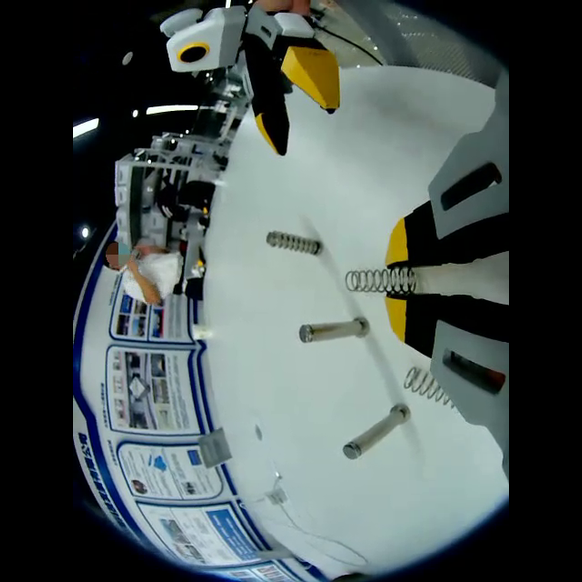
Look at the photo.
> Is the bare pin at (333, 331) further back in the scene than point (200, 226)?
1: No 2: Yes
1
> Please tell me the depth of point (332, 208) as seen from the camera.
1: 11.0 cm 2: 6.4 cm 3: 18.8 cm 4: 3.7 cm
3
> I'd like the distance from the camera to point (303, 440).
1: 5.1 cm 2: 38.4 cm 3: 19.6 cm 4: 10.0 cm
3
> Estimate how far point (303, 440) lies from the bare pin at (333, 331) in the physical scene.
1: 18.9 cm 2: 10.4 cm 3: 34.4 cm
1
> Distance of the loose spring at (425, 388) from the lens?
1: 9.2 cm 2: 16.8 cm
1
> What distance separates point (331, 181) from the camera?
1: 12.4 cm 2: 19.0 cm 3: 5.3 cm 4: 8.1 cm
2
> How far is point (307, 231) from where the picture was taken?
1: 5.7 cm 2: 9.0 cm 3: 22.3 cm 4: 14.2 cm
3
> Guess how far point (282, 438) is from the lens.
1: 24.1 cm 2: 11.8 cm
1
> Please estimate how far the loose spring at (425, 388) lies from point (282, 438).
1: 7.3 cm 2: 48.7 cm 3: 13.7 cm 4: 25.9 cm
4
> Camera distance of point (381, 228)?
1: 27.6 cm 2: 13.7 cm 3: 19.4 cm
2
